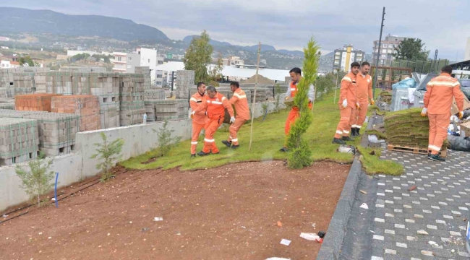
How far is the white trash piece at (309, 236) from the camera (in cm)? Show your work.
Edges: (299, 236), (319, 237)
Actual size ≈ 22.6 cm
Size in the image = sqrt((319 - 299)^2 + (237 - 236)^2) = 20 px
Focal length ≈ 360 px
Depth = focal length * actual size / size in the image = 360 * 22.6 / 20 = 406.8 cm
